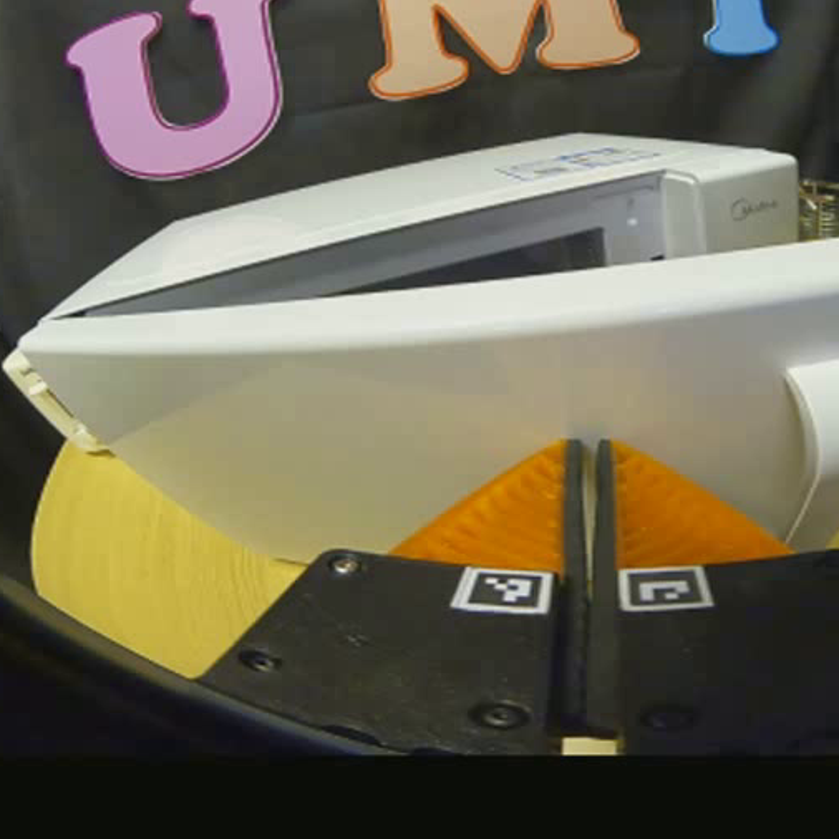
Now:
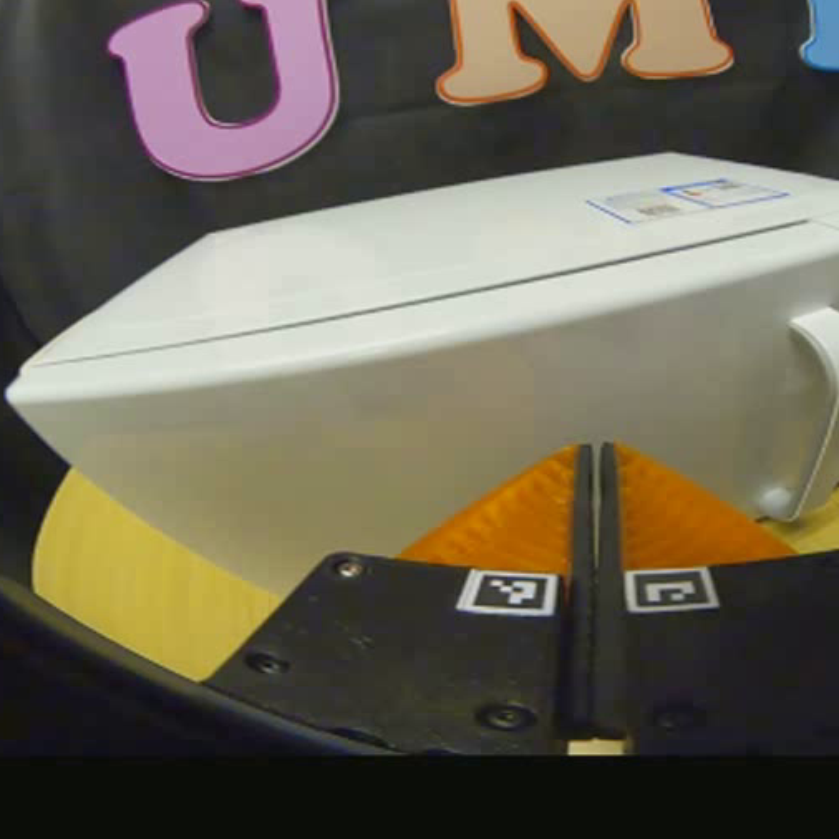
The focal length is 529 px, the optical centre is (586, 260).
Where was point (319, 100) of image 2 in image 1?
[264, 101]
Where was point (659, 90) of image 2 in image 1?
[574, 80]
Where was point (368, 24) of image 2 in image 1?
[307, 29]
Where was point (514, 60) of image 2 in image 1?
[439, 58]
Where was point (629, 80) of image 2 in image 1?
[544, 71]
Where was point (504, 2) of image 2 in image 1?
[429, 6]
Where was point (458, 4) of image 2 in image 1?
[387, 9]
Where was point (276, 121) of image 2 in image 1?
[224, 122]
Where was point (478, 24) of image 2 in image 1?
[405, 26]
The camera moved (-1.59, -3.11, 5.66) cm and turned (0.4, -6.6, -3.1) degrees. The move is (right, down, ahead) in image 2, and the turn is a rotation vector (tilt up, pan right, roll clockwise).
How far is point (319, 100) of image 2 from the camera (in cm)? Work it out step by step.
Same point in image 1: (264, 101)
Lens distortion: too large to triangulate
Depth ≈ 49.6 cm
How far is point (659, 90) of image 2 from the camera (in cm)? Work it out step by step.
Same point in image 1: (574, 80)
Lens distortion: too large to triangulate
Depth ≈ 61.6 cm
